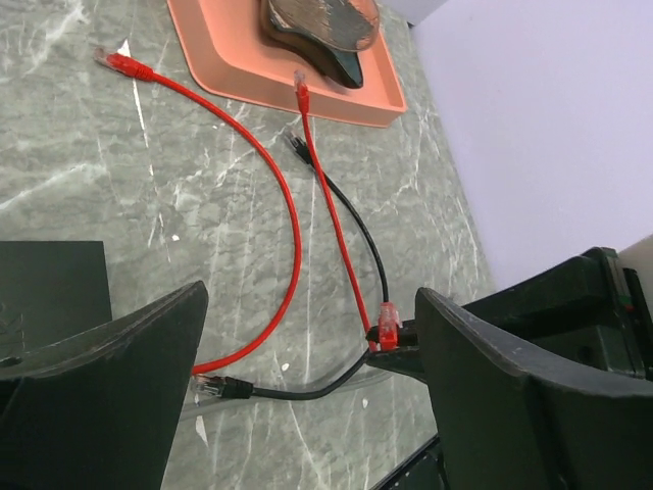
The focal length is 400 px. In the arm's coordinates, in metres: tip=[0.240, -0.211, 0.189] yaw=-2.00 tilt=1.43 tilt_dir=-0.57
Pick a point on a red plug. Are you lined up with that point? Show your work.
Red plug: pixel (133, 68)
Spot straight below the gripper: (127, 362)
Error right in the picture: about -0.057 m
Error up in the picture: about 0.216 m
Picture right, in the arm's axes = (cos(yaw), sin(yaw)) = (cos(-2.00), sin(-2.00)) = (-0.416, -0.909)
Picture up, in the arm's axes = (-sin(yaw), cos(yaw)) = (0.909, -0.416)
Move = error right * picture right + error up * picture up = -0.057 * (-0.416, -0.909) + 0.216 * (0.909, -0.416) = (0.220, -0.038) m
Goal = tip + move = (0.240, -0.211) + (0.220, -0.038) = (0.460, -0.249) m
Distance to move = sqrt(0.220^2 + (-0.038)^2) = 0.223 m
Lined up (within 0.02 m)? 0.223 >= 0.02, so no
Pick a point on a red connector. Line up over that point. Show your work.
Red connector: pixel (389, 316)
Spot straight below the gripper: (127, 362)
Error right in the picture: about 0.068 m
Error up in the picture: about 0.012 m
Picture right, in the arm's axes = (cos(yaw), sin(yaw)) = (cos(-2.00), sin(-2.00)) = (-0.416, -0.909)
Picture up, in the arm's axes = (-sin(yaw), cos(yaw)) = (0.909, -0.416)
Move = error right * picture right + error up * picture up = 0.068 * (-0.416, -0.909) + 0.012 * (0.909, -0.416) = (-0.017, -0.067) m
Goal = tip + move = (0.240, -0.211) + (-0.017, -0.067) = (0.223, -0.278) m
Distance to move = sqrt((-0.017)^2 + (-0.067)^2) = 0.069 m
Lined up to begin with (within 0.02 m)? 0.069 >= 0.02, so no
